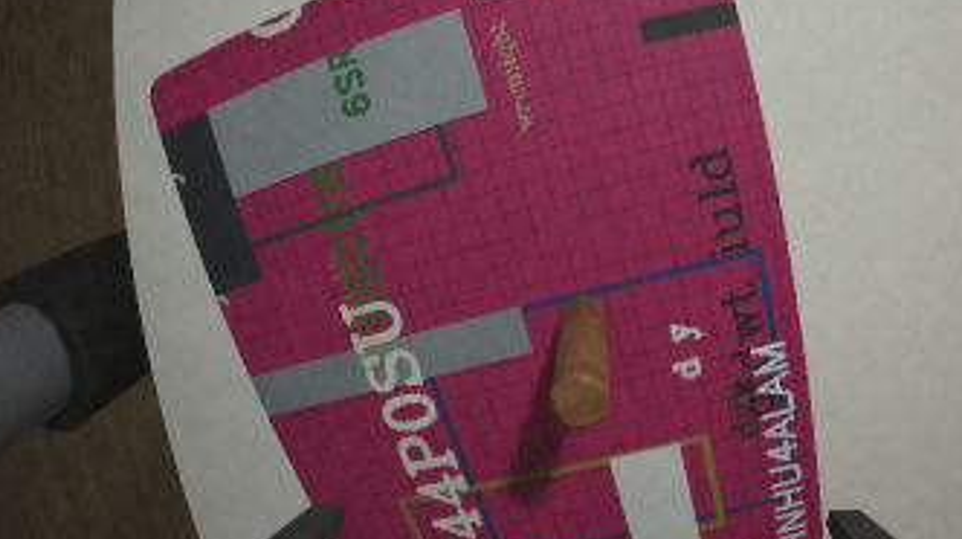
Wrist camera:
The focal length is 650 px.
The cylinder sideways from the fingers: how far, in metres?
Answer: left 0.002 metres
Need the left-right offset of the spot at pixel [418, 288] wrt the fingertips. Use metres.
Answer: left 0.069 metres
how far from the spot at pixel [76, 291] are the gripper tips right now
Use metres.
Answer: 0.292 metres
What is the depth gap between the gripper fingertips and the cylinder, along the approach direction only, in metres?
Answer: 0.069 metres
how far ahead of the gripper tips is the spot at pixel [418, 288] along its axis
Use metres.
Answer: 0.140 metres
